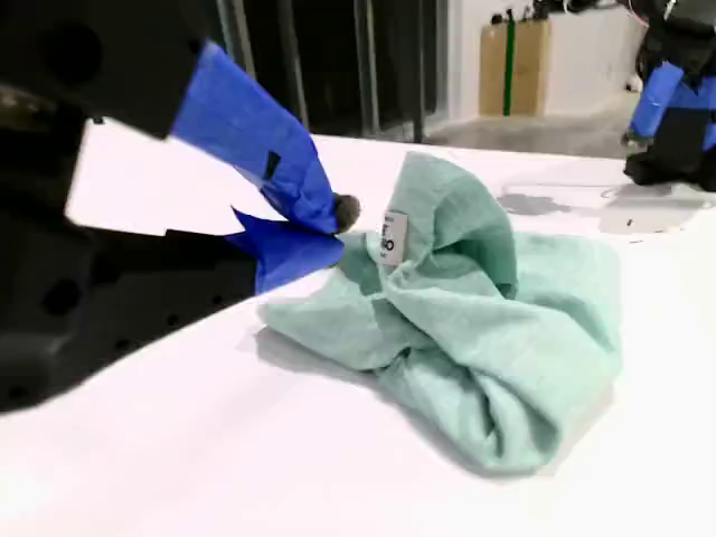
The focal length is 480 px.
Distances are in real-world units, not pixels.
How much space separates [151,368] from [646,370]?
20.7 cm

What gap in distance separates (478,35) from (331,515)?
2.977 meters

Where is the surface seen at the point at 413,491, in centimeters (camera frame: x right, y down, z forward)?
(0.9, 8.0, 15.2)

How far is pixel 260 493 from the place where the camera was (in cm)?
15.7

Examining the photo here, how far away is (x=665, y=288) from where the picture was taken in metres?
0.239

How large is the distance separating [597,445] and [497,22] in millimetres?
3004

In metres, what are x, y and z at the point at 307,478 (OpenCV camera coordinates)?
(-0.025, 0.079, 0.160)

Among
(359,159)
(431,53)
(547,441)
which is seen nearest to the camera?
(547,441)

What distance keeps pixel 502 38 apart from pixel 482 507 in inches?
119.23

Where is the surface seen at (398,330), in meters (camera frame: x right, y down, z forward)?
(0.006, 0.030, 0.183)

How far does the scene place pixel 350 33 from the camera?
213.2 centimetres

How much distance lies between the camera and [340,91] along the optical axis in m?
2.205

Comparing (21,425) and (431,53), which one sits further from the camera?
(431,53)

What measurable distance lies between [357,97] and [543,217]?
212.1 centimetres

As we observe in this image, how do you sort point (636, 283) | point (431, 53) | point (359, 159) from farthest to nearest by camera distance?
point (431, 53)
point (359, 159)
point (636, 283)

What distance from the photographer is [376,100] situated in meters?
2.350

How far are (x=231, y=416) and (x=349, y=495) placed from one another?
0.061 metres

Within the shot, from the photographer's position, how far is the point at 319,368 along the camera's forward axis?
8.15 inches

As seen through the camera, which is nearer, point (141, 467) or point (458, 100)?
point (141, 467)

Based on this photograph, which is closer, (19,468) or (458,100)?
(19,468)

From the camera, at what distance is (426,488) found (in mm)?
153

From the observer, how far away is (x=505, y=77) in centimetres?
284.6

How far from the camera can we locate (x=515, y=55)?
9.090ft
